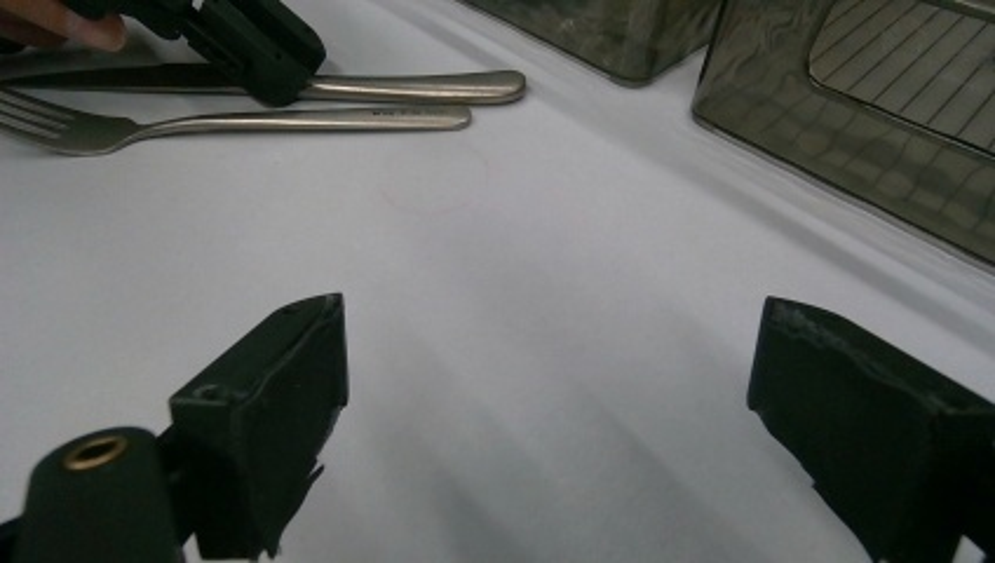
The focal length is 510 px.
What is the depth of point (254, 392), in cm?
6.2
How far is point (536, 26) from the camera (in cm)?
22.9
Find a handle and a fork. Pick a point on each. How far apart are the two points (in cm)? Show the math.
Handle: at (477, 87), depth: about 20.6 cm
Fork: at (78, 134), depth: about 19.5 cm
Difference across the image: about 15.5 cm
Depth difference = 20.6 - 19.5 = 1.1 cm
Total distance = sqrt(difference across the image^2 + depth difference^2) = sqrt(15.5^2 + 1.1^2) = 15.5 cm
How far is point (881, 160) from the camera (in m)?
0.156
